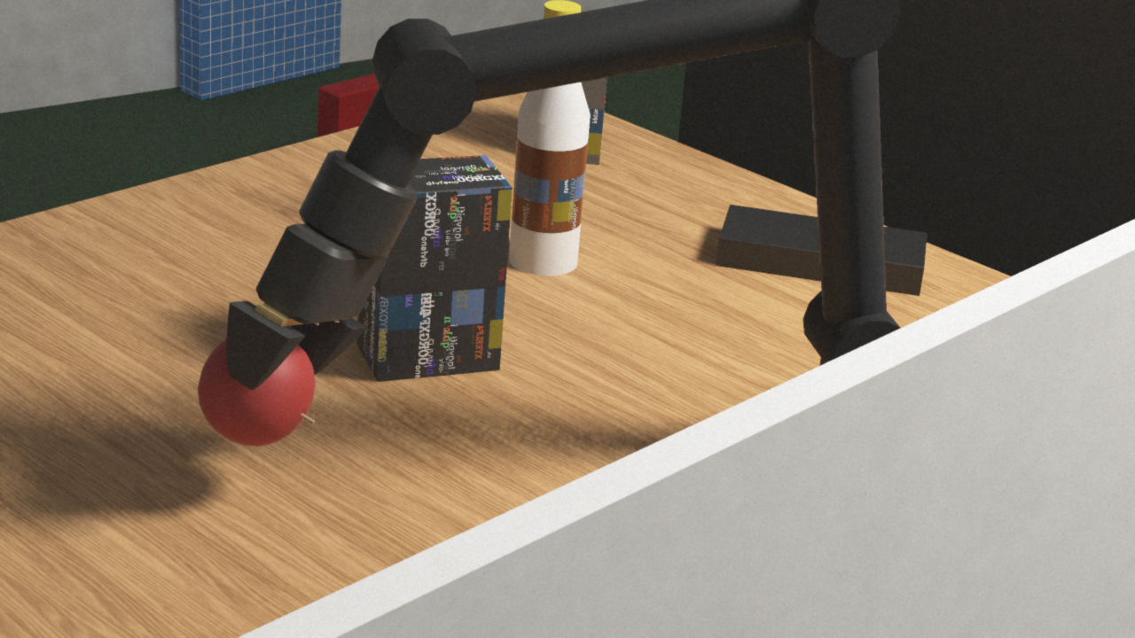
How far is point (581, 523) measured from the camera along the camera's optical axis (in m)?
0.73

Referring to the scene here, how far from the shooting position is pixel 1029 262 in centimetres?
211.8

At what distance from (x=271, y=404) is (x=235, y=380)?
0.03m

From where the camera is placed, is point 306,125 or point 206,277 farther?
point 306,125

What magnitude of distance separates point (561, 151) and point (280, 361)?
1.523ft

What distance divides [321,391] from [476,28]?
3669 mm

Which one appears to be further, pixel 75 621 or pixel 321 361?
pixel 321 361

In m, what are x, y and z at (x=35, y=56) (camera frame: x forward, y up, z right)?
(4.427, 0.579, -1.172)

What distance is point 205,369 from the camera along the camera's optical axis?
51.88 inches

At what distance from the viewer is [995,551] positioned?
1002mm

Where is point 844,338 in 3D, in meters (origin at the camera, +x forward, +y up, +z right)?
(1.385, -0.013, 0.191)

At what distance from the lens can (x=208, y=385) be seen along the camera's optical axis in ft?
4.30

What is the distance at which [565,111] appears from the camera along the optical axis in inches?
65.54

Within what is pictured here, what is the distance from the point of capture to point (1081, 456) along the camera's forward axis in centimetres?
103.7

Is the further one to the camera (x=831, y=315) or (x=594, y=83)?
(x=594, y=83)

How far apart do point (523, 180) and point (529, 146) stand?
3.2 cm

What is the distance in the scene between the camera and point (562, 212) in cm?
170.2
